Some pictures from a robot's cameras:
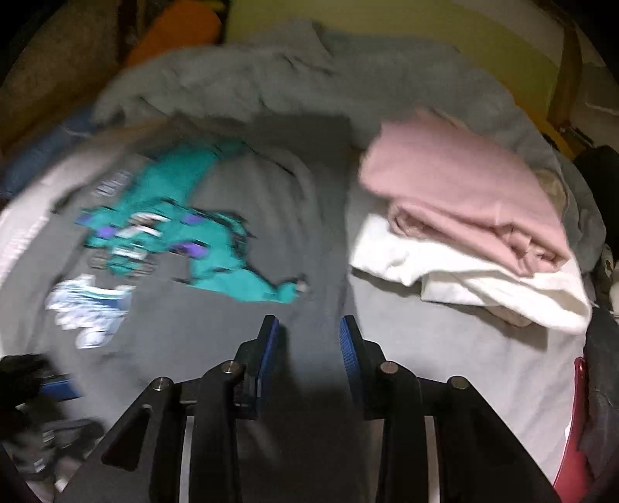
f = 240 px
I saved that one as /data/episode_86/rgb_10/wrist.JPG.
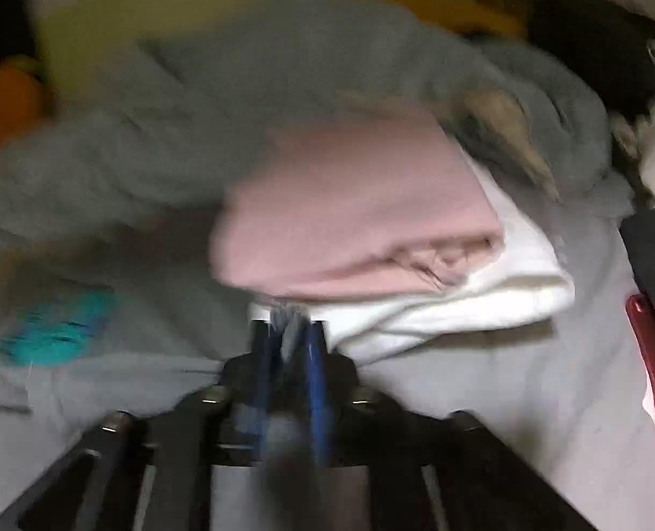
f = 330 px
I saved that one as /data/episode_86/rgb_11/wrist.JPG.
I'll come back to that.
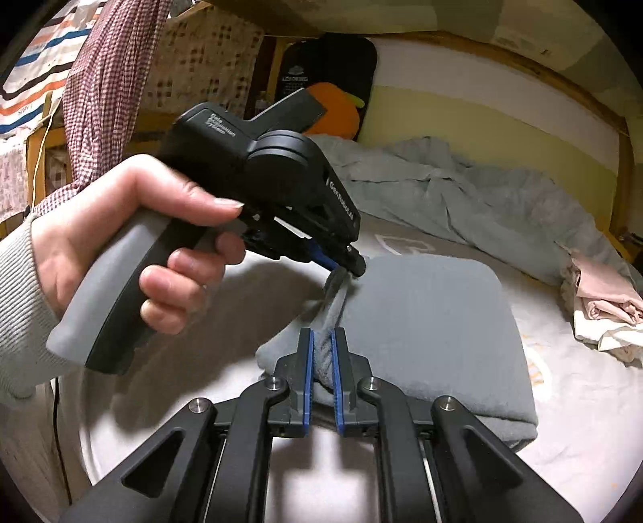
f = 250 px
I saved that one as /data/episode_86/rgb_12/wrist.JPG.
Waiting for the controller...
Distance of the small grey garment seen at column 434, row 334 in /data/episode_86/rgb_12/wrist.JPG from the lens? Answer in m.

0.136

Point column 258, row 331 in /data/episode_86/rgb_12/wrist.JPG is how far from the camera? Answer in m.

0.170

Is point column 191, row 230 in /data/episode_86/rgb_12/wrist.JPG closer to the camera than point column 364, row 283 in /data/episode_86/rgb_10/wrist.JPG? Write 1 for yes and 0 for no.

1

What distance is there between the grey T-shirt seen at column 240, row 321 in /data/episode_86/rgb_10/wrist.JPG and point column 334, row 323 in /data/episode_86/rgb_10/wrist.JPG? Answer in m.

0.063

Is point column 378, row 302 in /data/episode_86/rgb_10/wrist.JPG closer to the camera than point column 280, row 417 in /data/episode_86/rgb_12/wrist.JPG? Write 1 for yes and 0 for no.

0

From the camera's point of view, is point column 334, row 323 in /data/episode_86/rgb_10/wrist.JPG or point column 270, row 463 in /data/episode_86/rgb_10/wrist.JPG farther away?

point column 334, row 323 in /data/episode_86/rgb_10/wrist.JPG

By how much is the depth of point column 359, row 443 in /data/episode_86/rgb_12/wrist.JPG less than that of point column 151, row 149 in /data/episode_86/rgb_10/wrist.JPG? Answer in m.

0.233

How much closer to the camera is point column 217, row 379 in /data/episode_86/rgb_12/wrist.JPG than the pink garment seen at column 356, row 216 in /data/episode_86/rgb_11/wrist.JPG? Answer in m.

0.080

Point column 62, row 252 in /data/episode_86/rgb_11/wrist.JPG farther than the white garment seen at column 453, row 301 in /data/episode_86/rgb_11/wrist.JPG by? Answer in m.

0.242

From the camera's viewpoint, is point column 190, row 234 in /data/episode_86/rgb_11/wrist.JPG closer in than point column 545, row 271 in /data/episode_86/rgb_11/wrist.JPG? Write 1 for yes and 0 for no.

0

